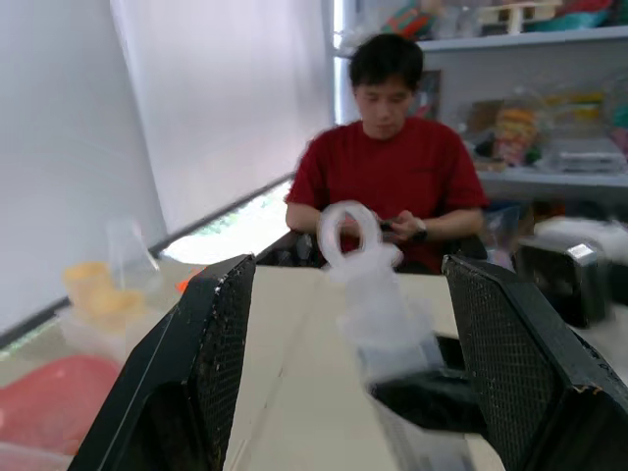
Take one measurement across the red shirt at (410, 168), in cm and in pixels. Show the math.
Physical size ≈ 44.9 cm
Edge pixels: (298, 170), (473, 167)
Apparent size = sqrt((473 - 298)^2 + (170 - 167)^2) = 175 px
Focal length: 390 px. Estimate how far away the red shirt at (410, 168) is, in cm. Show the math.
Depth = focal length * physical size / apparent size = 390 * 44.9 / 175 = 100.1 cm
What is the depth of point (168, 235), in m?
1.006
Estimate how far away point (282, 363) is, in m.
0.475
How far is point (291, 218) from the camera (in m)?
1.021
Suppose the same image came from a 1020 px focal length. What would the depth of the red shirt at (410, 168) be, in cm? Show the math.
Depth = focal length * physical size / apparent size = 1020 * 44.9 / 175 = 261.7 cm
